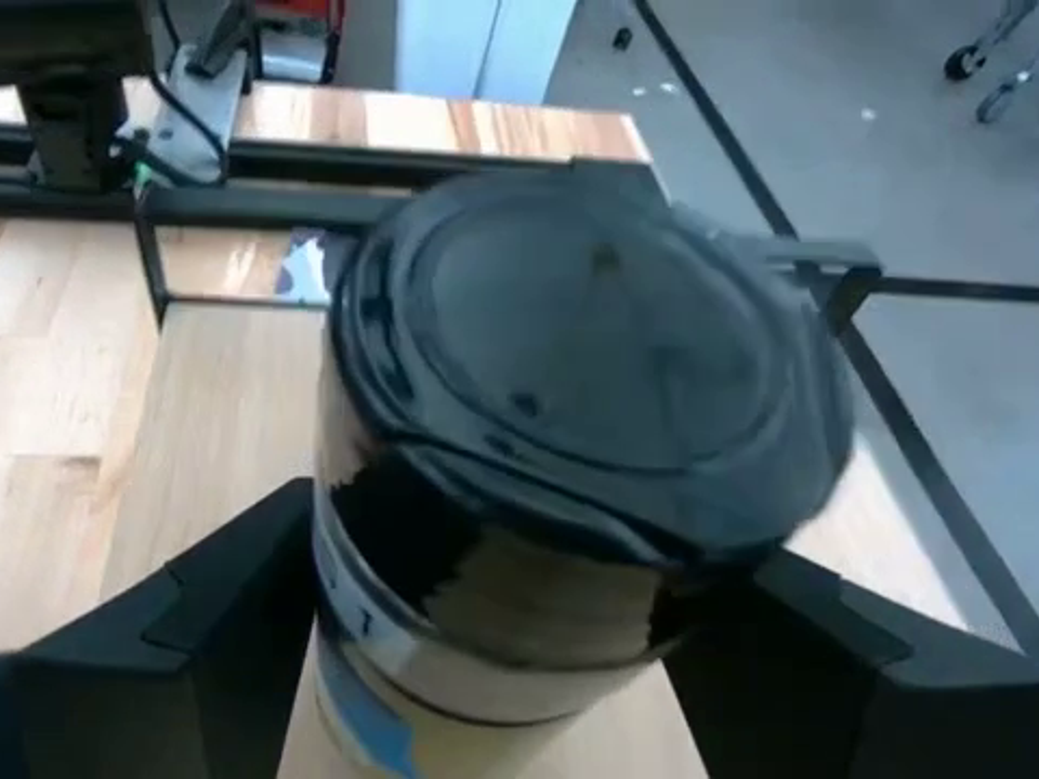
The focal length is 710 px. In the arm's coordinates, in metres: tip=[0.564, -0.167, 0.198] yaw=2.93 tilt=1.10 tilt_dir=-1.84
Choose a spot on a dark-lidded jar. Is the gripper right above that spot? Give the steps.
Dark-lidded jar: at (587, 429)
Spot straight below the gripper: (484, 514)
Error right in the image: about -0.001 m
Error up in the image: about -0.023 m, after correcting for the viewing angle (in raw pixels, the point is above the landing spot)
Image right, in the arm's axes = (cos(yaw), sin(yaw)) = (cos(2.93), sin(2.93)) = (-0.978, 0.210)
Image up, in the arm's axes = (-sin(yaw), cos(yaw)) = (-0.210, -0.978)
Move = error right * image right + error up * image up = -0.001 * (-0.978, 0.210) + (-0.023) * (-0.210, -0.978) = (0.006, 0.022) m
Target = tip + move = (0.564, -0.167) + (0.006, 0.022) = (0.570, -0.145) m
Length of the move = sqrt(0.006^2 + 0.022^2) = 0.023 m
Lined up (within 0.02 m)? 0.023 >= 0.02, so no
